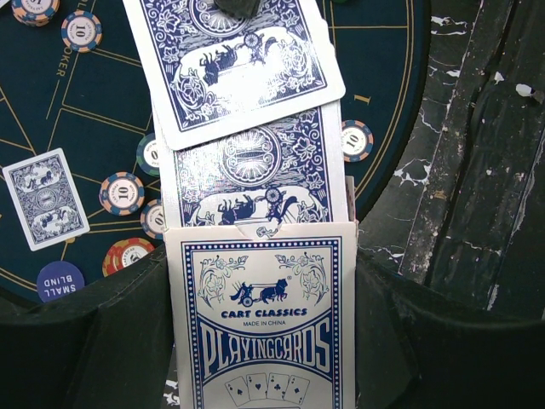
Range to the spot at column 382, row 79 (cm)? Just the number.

33.0

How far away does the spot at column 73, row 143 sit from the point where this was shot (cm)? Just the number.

32.9

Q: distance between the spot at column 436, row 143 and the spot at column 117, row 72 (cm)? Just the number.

32.9

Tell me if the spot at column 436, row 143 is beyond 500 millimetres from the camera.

no

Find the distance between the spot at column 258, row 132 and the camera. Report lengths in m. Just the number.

0.114

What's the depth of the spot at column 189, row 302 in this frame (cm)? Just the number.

7.9

